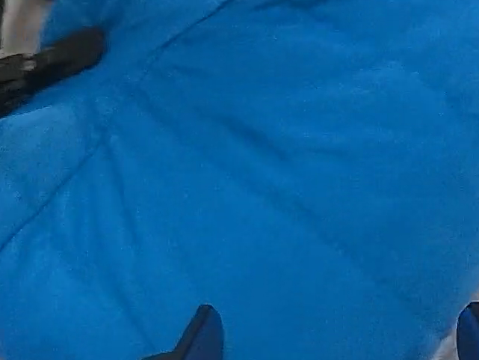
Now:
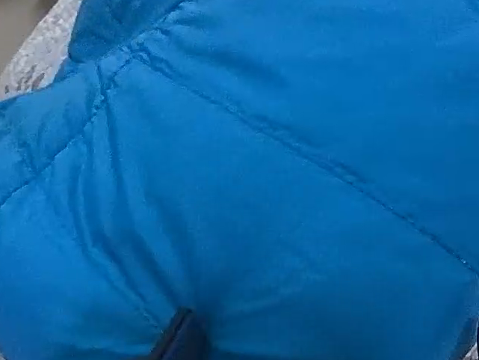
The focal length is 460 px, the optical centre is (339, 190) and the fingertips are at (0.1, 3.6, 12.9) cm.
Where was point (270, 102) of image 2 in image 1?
[261, 163]
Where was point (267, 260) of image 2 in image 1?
[255, 297]
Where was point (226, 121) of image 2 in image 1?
[221, 175]
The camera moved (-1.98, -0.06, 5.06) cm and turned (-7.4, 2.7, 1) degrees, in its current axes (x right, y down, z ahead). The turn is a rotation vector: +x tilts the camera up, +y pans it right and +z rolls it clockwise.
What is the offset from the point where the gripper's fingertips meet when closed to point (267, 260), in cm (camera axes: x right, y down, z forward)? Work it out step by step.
Same point in image 1: (255, 297)
Lens distortion: too large to triangulate
Depth ≈ 11.9 cm
Right of the camera = (x - centre x) × depth / focal length = (267 - 339) × 11.9 / 460 = -1.9 cm
Down from the camera = (y - centre y) × depth / focal length = (260 - 190) × 11.9 / 460 = 1.8 cm
Offset = (right, down, depth) - fingertips = (-1.9, 1.8, 11.9) - (0.1, 3.6, 12.9) = (-2.0, -1.8, -1.0) cm
Would closing now pinch that exact spot? no
